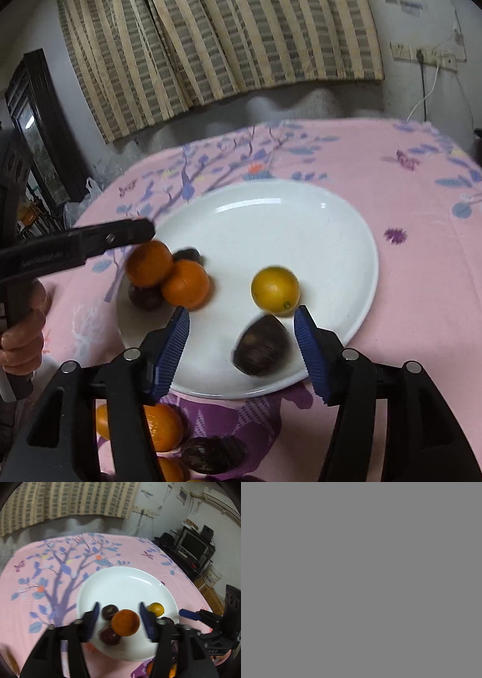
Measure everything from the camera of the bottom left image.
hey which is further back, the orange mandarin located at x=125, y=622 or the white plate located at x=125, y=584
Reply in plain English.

Ranking the orange mandarin located at x=125, y=622 and the white plate located at x=125, y=584 by depth, the farther comes out as the white plate.

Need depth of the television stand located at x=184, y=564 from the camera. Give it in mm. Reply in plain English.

The television stand located at x=184, y=564 sits 845 millimetres from the camera.

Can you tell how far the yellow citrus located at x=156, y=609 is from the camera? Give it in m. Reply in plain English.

The range from the camera to the yellow citrus located at x=156, y=609 is 0.197 metres.

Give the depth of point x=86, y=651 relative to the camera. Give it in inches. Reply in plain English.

Seen from the camera, point x=86, y=651 lies at a depth of 5.2 inches.

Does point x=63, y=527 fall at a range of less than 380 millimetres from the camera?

nope

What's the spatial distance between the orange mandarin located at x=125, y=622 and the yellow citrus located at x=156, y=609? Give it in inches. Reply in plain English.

The distance separating the orange mandarin located at x=125, y=622 and the yellow citrus located at x=156, y=609 is roughly 3.9 inches.

